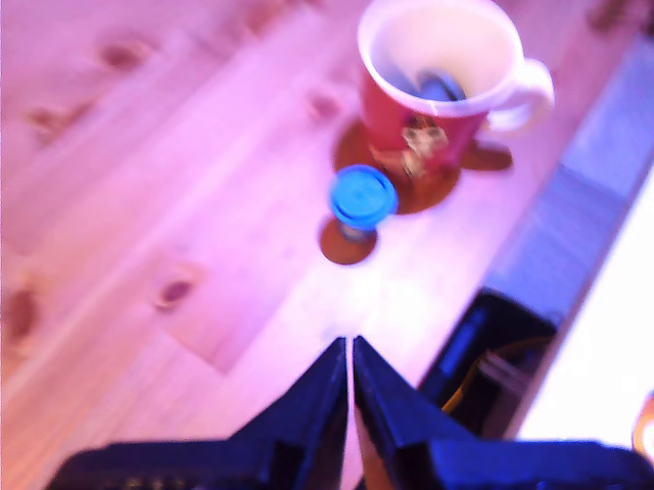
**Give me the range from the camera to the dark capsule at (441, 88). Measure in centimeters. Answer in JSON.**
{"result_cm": 27.9}

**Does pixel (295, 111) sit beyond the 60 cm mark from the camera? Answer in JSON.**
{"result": false}

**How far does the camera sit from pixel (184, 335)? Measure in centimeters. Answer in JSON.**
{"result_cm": 25.8}

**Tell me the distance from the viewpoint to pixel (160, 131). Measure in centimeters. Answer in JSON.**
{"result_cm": 30.7}

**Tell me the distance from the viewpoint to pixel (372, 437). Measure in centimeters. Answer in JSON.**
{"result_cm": 9.1}

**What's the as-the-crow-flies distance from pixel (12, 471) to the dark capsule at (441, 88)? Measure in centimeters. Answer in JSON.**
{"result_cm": 31.5}

